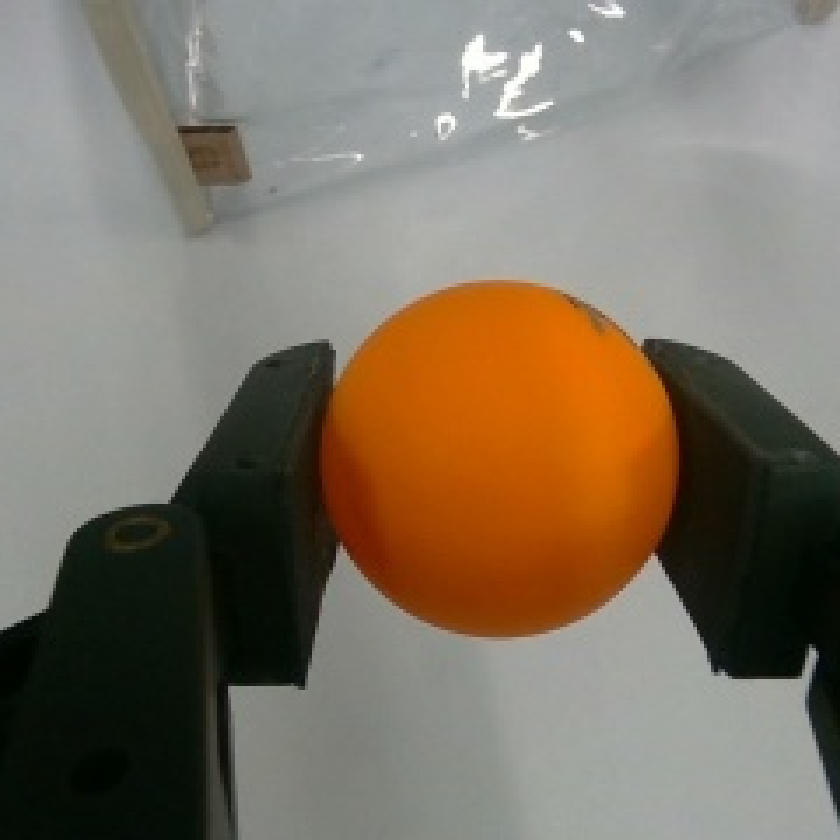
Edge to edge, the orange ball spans 4 cm.
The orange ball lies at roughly 8 cm from the camera.
